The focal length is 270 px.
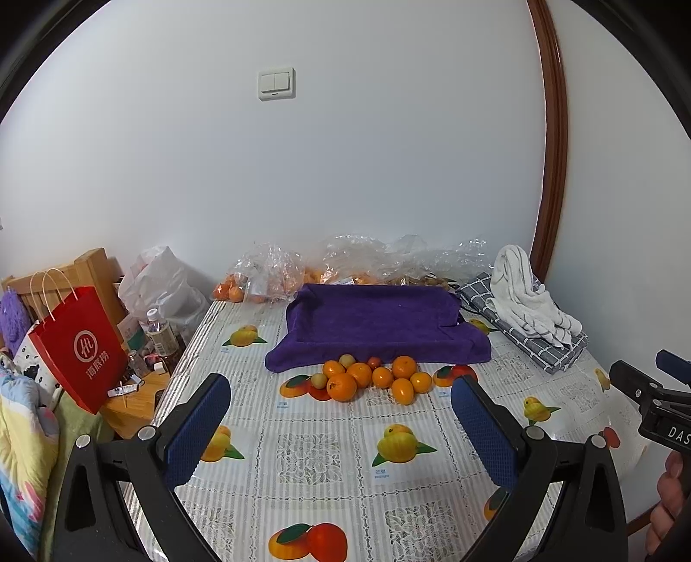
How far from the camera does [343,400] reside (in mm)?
359

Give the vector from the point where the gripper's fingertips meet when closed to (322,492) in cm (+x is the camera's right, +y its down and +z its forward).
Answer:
(-2.1, 18.5, 11.5)

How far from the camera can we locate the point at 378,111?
51.5 cm

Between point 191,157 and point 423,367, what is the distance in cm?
72.9

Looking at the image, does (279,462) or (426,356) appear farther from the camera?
(426,356)

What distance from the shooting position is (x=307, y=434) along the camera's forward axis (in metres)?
0.318

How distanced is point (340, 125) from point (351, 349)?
1.660ft

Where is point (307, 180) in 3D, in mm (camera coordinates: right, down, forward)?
(-84, -291, 600)

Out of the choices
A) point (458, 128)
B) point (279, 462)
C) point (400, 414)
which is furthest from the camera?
point (458, 128)

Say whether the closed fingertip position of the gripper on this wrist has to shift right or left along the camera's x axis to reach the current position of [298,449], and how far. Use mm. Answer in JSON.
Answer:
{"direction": "left", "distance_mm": 54}

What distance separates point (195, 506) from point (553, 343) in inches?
26.20

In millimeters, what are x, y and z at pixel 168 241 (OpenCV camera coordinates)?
(-513, -173, 650)

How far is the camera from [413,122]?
0.528 metres

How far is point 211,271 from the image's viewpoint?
70.8 centimetres

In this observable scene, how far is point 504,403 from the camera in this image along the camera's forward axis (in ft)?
1.134

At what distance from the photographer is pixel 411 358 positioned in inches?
17.10

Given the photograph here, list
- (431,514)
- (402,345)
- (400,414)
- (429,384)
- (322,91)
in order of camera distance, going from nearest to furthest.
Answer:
(431,514) < (400,414) < (429,384) < (402,345) < (322,91)

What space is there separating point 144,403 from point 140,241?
1.589 ft

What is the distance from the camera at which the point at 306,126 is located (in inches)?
20.91

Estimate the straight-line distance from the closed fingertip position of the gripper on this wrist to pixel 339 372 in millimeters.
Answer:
270

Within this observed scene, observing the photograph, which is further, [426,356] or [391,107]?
[391,107]

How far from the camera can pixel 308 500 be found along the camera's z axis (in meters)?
0.235

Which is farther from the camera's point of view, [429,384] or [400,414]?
[429,384]

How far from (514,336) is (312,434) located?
0.435 meters

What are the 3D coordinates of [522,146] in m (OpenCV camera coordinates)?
(0.524, -0.444, 0.540)

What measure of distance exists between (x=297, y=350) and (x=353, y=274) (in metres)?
0.275

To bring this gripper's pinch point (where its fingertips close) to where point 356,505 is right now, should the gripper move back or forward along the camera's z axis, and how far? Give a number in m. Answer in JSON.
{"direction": "forward", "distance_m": 0.100}
